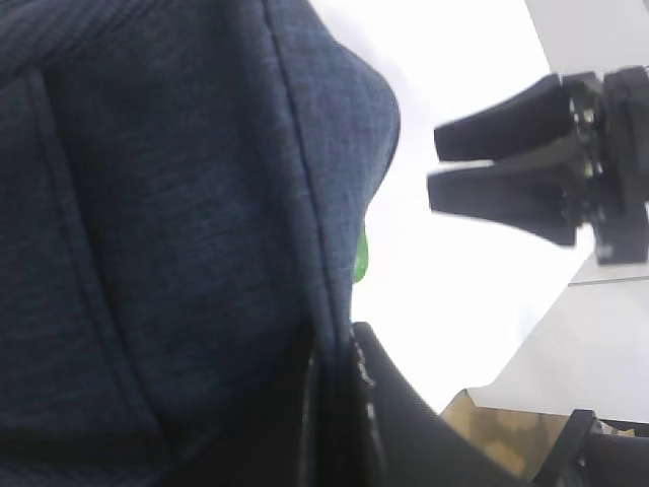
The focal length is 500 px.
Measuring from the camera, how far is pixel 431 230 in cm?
52.8

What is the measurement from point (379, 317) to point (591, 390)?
1.118m

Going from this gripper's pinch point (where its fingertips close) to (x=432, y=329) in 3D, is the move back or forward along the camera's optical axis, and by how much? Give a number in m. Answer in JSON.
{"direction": "forward", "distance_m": 0.384}

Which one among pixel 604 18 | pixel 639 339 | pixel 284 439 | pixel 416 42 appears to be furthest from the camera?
pixel 639 339

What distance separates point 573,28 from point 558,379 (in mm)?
962

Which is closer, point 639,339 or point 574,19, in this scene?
point 574,19

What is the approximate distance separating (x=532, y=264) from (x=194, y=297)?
24.02 inches

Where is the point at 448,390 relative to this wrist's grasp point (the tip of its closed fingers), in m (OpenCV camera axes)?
(0.123, 0.132, 0.383)

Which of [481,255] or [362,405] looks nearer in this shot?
[362,405]

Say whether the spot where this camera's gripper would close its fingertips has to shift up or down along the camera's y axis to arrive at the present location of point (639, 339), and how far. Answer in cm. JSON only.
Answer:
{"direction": "down", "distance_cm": 22.6}

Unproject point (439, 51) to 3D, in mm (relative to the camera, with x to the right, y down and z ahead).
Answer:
(134, -204, 582)

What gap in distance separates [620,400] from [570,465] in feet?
2.656

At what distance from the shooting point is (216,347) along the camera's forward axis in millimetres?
111

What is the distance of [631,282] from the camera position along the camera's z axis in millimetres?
1099

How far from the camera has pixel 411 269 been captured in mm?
499

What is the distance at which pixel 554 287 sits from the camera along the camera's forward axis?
667 millimetres

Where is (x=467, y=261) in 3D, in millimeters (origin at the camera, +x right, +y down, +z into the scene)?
(161, 39, 559)

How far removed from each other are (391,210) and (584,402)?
1162mm

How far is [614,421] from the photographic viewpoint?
1313 millimetres

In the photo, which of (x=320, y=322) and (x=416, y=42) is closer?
(x=320, y=322)

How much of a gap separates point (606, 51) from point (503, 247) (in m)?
0.388

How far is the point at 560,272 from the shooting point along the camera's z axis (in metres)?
0.685

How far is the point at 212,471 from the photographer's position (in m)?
0.063

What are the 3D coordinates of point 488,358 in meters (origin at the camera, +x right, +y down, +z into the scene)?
(0.181, 0.145, 0.553)

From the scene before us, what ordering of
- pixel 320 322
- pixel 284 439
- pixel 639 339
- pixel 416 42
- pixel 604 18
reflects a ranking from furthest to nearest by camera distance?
pixel 639 339 > pixel 604 18 > pixel 416 42 > pixel 320 322 > pixel 284 439

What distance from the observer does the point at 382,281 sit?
472 millimetres

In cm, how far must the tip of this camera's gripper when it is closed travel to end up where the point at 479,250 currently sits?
48.7
